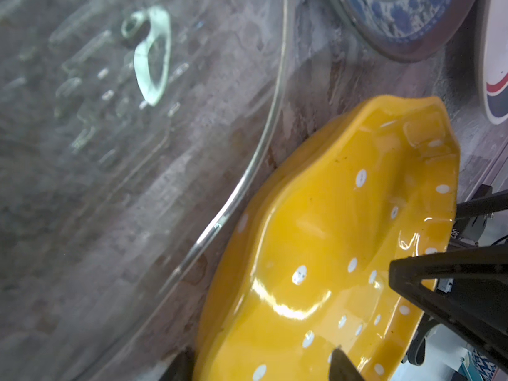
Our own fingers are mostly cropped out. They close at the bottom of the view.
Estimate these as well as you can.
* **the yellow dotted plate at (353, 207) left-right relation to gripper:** right
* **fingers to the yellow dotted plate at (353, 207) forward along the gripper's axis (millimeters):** 54
